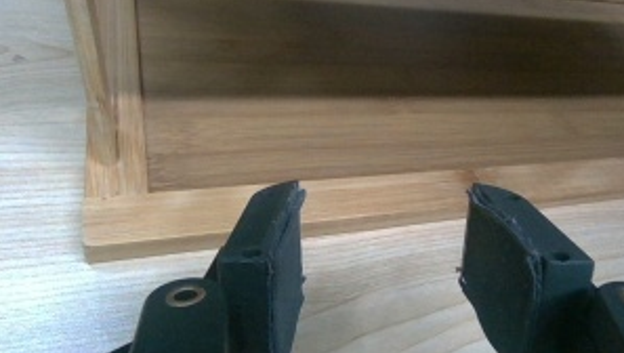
**Question:** Next: the surface at (139, 143) or the surface at (404, 125), which is closer to the camera?
**Answer:** the surface at (139, 143)

**Question:** What's the range from the camera to the surface at (185, 192)? A rough figure will do.
**Answer:** approximately 165 mm

**Question:** Find the depth of the surface at (53, 291). A rough figure will do.
**Answer:** approximately 142 mm

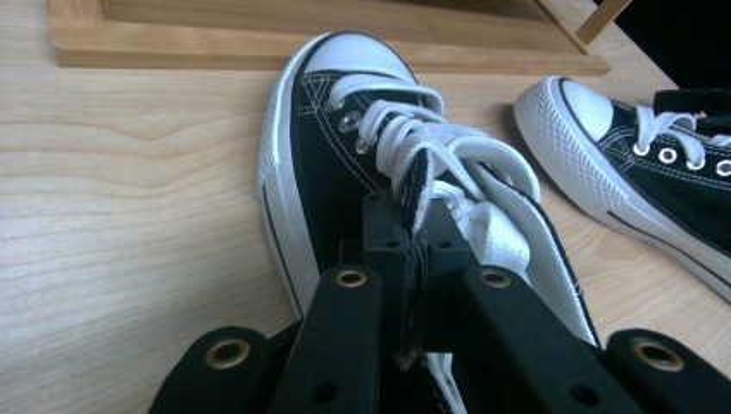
**Question:** Next: the surface at (671, 261) or the surface at (206, 83), which is closer to the camera?
**Answer:** the surface at (206, 83)

**Question:** What's the range from the camera to the surface at (85, 325)? A rough figure will do.
**Answer:** approximately 117 mm

**Question:** Find the depth of the surface at (228, 249). A rough figure will do.
**Answer:** approximately 147 mm

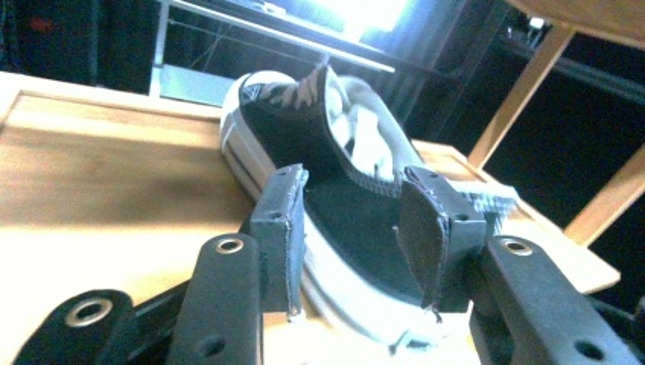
**Question:** Next: the surface at (577, 105) or the surface at (184, 231), which is closer to the camera?
**Answer:** the surface at (184, 231)

**Question:** What's the range from the camera to the surface at (148, 269)? A rough figure will do.
**Answer:** approximately 135 mm

**Question:** Find the depth of the surface at (508, 123). A rough figure will do.
**Answer:** approximately 377 mm

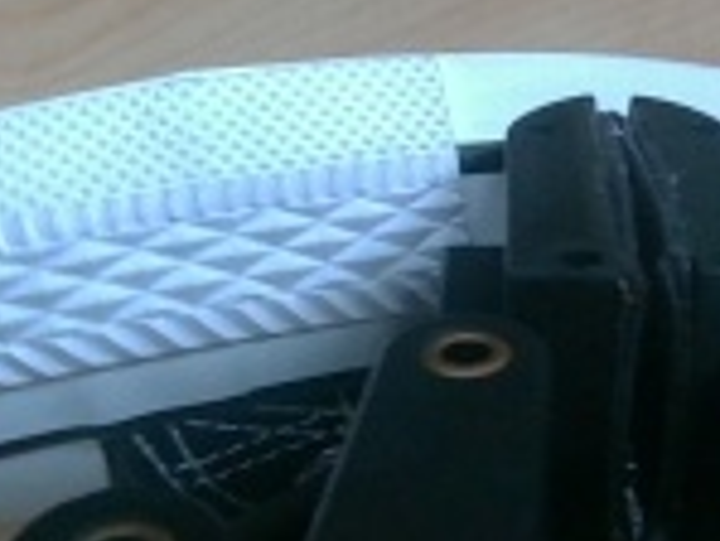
**Question:** Next: the surface at (543, 210) or the surface at (292, 79), which is closer to the camera?
**Answer:** the surface at (543, 210)

**Question:** What's the range from the camera to the surface at (263, 345)? A rough figure will do.
**Answer:** approximately 109 mm

**Question:** Find the depth of the surface at (94, 74). A rough figure will do.
**Answer:** approximately 215 mm

